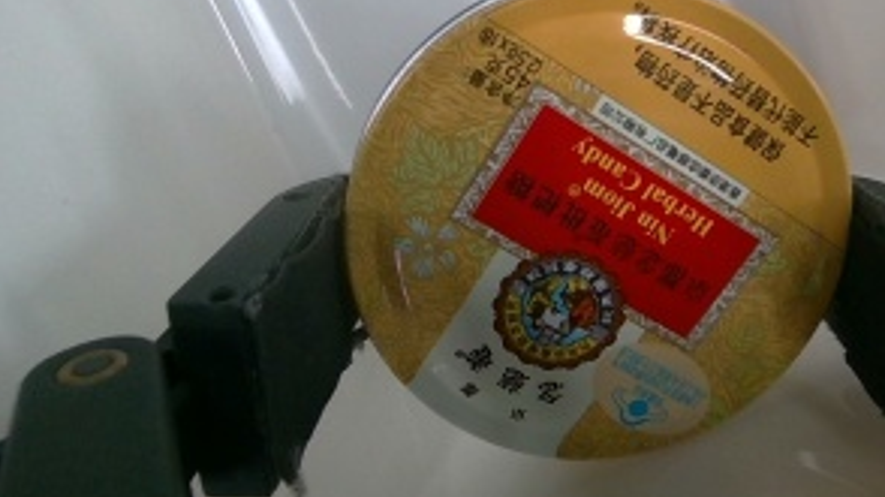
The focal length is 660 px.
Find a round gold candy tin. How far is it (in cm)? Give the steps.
Pixel: (597, 215)
Edge pixels: (347, 215), (847, 215)
Apparent size = 847 - 347 = 500 px
Physical size ~ 6.1 cm
Depth = focal length * physical size / apparent size = 660 * 6.1 / 500 = 8.1 cm
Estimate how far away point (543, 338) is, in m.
0.08
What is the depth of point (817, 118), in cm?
7.6
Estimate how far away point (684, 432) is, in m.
0.09
